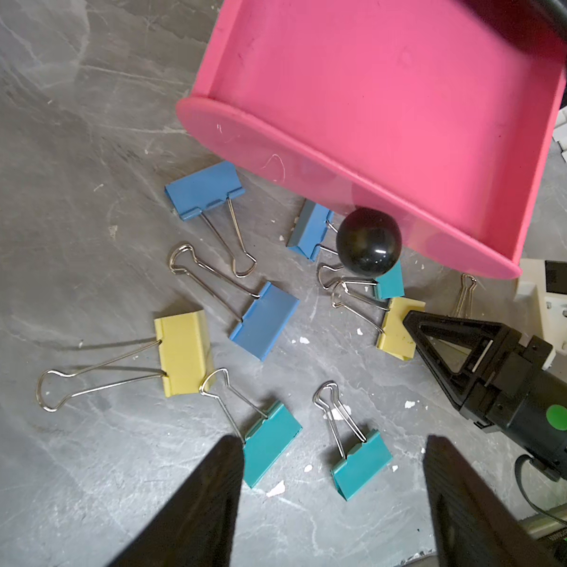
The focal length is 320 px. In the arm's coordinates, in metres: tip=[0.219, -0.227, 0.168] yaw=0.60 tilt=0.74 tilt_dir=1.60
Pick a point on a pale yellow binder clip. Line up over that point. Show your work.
Pale yellow binder clip: pixel (183, 335)
Spot straight below the gripper: (233, 373)
Offset right in the image ~ -0.037 m
Offset up in the image ~ 0.028 m
Image right, in the arm's axes = (cos(yaw), sin(yaw)) = (cos(0.60), sin(0.60)) = (0.825, 0.565)
Image up, in the arm's axes = (-sin(yaw), cos(yaw)) = (-0.565, 0.825)
Move = offset right * image right + offset up * image up = -0.037 * (0.825, 0.565) + 0.028 * (-0.565, 0.825) = (-0.046, 0.002) m
Target = tip + move = (0.219, -0.227) + (-0.046, 0.002) = (0.173, -0.225) m
Distance to move = sqrt((-0.046)**2 + 0.002**2) = 0.046 m
Lined up to begin with (within 0.02 m)? 0.046 >= 0.02, so no
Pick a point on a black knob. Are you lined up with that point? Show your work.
Black knob: pixel (369, 239)
Spot straight below the gripper: (233, 373)
Offset right in the image ~ 0.031 m
Offset up in the image ~ 0.071 m
Image right, in the arm's axes = (cos(yaw), sin(yaw)) = (cos(0.60), sin(0.60)) = (0.825, 0.565)
Image up, in the arm's axes = (-sin(yaw), cos(yaw)) = (-0.565, 0.825)
Move = offset right * image right + offset up * image up = 0.031 * (0.825, 0.565) + 0.071 * (-0.565, 0.825) = (-0.015, 0.076) m
Target = tip + move = (0.219, -0.227) + (-0.015, 0.076) = (0.204, -0.151) m
Distance to move = sqrt((-0.015)**2 + 0.076**2) = 0.077 m
Lined up (within 0.02 m)? 0.077 >= 0.02, so no
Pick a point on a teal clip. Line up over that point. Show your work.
Teal clip: pixel (277, 428)
Spot straight below the gripper: (233, 373)
Offset right in the image ~ 0.031 m
Offset up in the image ~ -0.037 m
Image right, in the arm's axes = (cos(yaw), sin(yaw)) = (cos(0.60), sin(0.60)) = (0.825, 0.565)
Image up, in the arm's axes = (-sin(yaw), cos(yaw)) = (-0.565, 0.825)
Move = offset right * image right + offset up * image up = 0.031 * (0.825, 0.565) + (-0.037) * (-0.565, 0.825) = (0.046, -0.013) m
Target = tip + move = (0.219, -0.227) + (0.046, -0.013) = (0.265, -0.240) m
Distance to move = sqrt(0.046**2 + (-0.013)**2) = 0.048 m
Lined up to begin with (within 0.02 m)? 0.048 >= 0.02, so no
